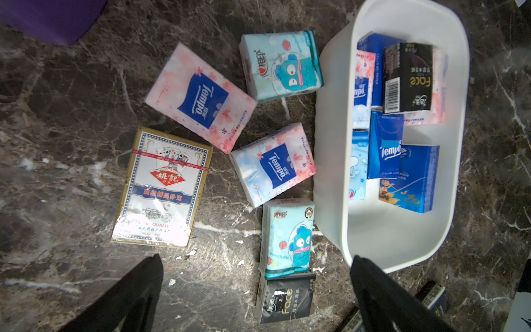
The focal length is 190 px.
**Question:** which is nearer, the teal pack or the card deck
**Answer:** card deck

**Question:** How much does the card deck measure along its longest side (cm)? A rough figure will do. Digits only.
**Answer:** 9

